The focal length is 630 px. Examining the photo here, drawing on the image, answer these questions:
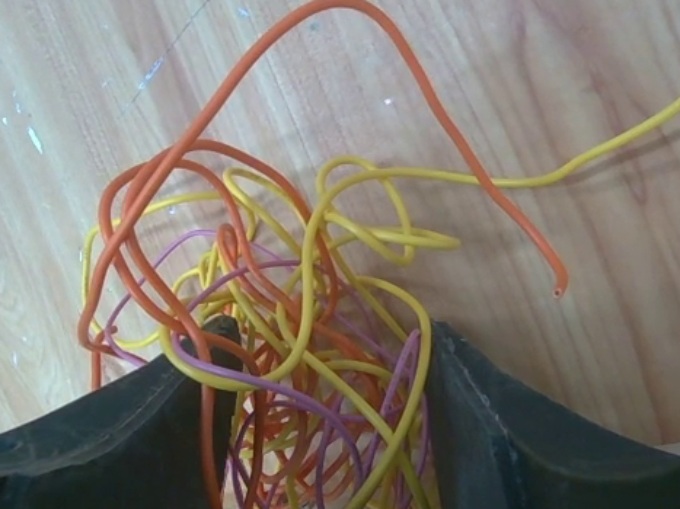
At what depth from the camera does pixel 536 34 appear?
0.13m

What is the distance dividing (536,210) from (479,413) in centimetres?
6.3

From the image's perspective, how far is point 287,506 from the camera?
5.64 inches

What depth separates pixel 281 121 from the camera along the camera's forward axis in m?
0.16

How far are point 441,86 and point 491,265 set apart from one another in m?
0.04

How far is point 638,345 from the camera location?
13.2 centimetres

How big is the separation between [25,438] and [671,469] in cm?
7.5

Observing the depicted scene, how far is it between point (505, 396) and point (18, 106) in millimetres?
173

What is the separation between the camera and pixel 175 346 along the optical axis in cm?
11.8

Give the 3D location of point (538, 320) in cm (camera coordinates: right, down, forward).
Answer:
(4.5, 1.5, 14.0)

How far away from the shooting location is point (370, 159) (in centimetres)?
14.9

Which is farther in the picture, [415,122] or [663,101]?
[415,122]

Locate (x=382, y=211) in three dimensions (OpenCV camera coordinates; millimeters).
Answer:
(10, -10, 151)

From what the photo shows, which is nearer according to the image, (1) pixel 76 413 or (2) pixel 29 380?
(1) pixel 76 413

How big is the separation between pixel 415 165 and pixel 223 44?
5.9cm

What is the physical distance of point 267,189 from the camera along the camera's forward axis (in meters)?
0.16

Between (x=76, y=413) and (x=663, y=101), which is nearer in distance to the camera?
(x=76, y=413)

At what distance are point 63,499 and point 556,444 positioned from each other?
0.179 feet

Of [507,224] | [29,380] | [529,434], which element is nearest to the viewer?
[529,434]

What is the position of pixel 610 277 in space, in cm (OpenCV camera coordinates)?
(5.8, 0.5, 13.2)

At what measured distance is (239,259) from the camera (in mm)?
157

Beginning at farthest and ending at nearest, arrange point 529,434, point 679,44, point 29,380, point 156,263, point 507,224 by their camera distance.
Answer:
1. point 29,380
2. point 156,263
3. point 507,224
4. point 679,44
5. point 529,434

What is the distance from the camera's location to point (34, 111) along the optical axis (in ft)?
0.63
